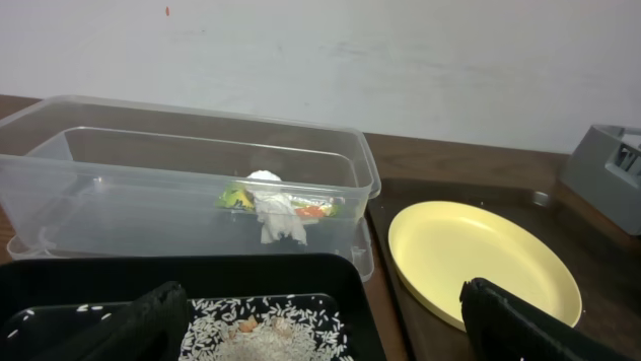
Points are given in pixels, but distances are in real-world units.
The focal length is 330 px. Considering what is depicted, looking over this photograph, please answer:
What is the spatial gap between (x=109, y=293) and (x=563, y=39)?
0.72 m

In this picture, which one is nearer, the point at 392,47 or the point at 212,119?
the point at 212,119

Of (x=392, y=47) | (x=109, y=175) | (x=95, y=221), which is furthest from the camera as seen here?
(x=392, y=47)

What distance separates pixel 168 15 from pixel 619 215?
717 mm

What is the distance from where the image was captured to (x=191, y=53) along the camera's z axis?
52.8 cm

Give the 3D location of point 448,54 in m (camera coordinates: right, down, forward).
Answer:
(0.216, -0.212, 0.550)

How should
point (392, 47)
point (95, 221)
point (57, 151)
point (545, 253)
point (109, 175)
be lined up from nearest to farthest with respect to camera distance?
1. point (109, 175)
2. point (95, 221)
3. point (57, 151)
4. point (545, 253)
5. point (392, 47)

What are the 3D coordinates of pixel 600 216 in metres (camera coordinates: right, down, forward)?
(0.410, 0.053, 0.473)

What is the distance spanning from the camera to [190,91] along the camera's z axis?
55.9cm

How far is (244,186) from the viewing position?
0.812ft

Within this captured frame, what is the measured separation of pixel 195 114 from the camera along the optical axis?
34.9 cm

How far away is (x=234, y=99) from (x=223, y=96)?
1.9cm

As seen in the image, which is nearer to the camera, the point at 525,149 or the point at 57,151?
the point at 57,151

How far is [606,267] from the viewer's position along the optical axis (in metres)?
0.37

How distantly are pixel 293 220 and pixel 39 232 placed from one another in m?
0.21

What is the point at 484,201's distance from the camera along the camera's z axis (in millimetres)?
456

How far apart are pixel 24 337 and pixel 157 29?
1.462 ft

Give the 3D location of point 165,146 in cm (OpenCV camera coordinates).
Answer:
(-17.1, -3.7, 36.4)

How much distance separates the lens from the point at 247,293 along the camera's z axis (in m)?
0.27

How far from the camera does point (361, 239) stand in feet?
1.14

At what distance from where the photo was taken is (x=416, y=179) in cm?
49.3

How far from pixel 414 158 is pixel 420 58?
16.9 cm

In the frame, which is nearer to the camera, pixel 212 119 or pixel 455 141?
pixel 212 119
